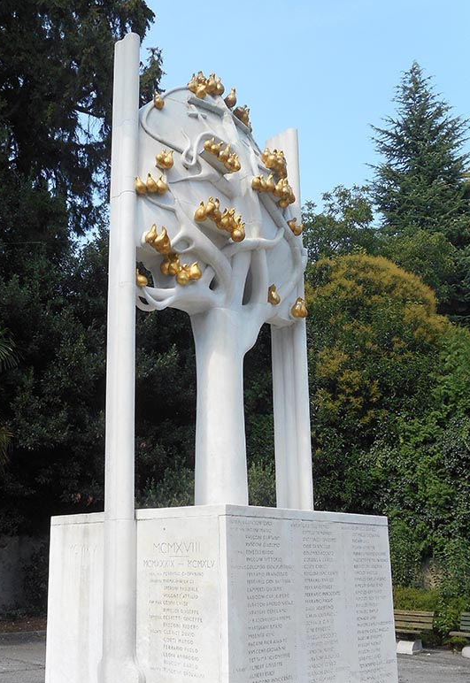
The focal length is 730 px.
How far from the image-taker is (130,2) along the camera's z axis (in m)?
19.4

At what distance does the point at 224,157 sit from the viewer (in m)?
5.94

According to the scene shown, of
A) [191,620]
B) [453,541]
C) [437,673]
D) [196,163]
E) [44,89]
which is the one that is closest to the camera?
[191,620]

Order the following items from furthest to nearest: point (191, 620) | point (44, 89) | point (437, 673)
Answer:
point (44, 89)
point (437, 673)
point (191, 620)

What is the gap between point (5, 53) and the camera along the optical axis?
19.0m

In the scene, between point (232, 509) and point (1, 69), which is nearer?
point (232, 509)

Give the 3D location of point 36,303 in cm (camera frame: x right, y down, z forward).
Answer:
(-416, -79, 1532)

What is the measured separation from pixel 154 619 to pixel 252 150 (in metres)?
4.05

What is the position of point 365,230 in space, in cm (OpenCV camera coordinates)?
(452, -384, 2630)

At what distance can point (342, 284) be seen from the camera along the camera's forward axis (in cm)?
2059

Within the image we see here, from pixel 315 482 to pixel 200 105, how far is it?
40.4ft

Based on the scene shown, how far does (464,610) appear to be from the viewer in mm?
12491

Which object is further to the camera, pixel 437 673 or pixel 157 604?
pixel 437 673

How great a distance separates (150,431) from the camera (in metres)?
16.8

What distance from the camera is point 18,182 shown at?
18.7m

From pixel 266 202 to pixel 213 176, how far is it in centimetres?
63

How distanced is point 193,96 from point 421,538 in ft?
38.2

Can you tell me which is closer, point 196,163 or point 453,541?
point 196,163

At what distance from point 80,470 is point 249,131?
410 inches

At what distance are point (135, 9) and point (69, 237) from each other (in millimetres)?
6316

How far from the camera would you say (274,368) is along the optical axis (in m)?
6.69

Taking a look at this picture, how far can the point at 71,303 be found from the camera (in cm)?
1670

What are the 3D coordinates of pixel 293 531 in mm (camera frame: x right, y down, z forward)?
(399, 1296, 4951)
